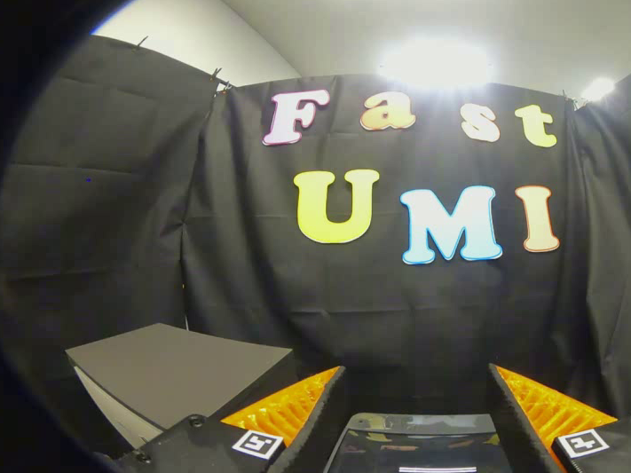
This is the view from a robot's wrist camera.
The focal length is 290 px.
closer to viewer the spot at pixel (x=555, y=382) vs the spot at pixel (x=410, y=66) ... the spot at pixel (x=555, y=382)
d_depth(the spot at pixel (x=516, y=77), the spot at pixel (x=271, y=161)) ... 761 mm
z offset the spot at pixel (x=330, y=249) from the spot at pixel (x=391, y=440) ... 687 mm
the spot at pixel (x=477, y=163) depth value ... 986 mm
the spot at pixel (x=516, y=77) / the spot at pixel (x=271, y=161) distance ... 2613 mm
